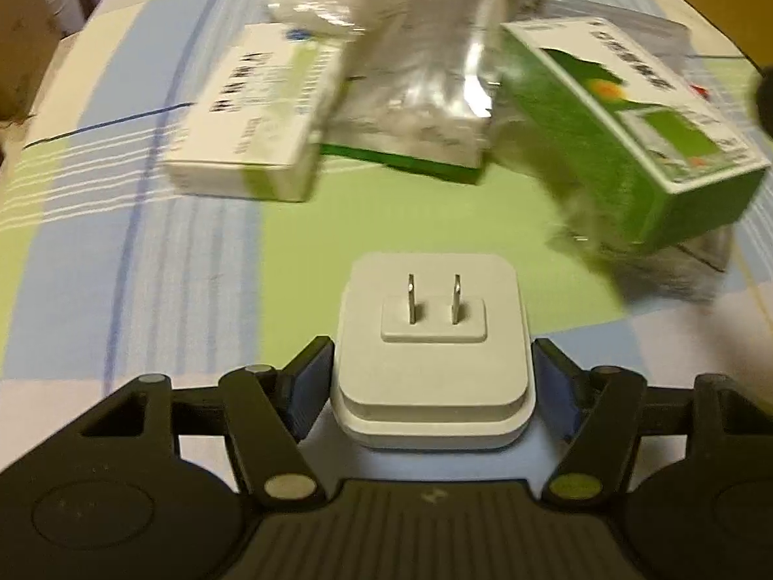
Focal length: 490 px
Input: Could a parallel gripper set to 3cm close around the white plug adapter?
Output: no
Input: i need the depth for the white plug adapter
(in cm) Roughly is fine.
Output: 14
